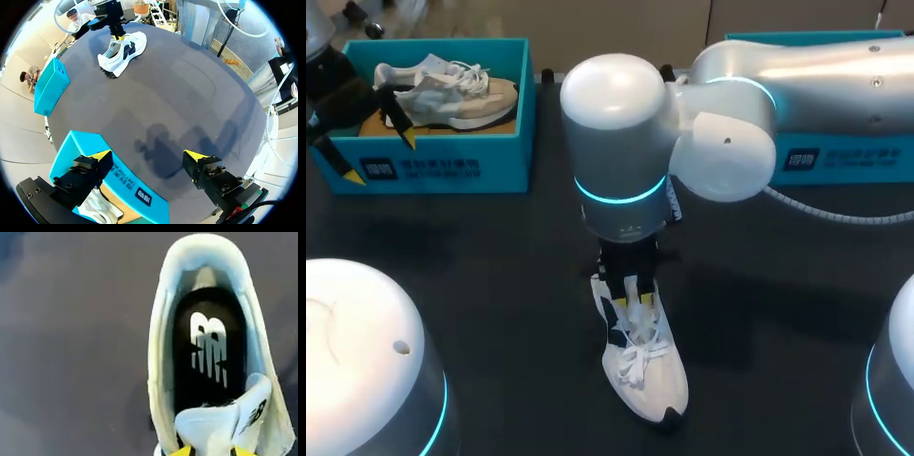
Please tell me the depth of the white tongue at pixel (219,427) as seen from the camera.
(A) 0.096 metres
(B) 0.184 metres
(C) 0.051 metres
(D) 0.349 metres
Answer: A
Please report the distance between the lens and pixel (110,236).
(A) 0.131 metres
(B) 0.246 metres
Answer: B
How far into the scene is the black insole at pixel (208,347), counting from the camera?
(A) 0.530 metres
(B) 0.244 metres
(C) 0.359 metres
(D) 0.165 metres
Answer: D
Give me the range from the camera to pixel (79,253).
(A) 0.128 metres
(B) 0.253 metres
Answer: B
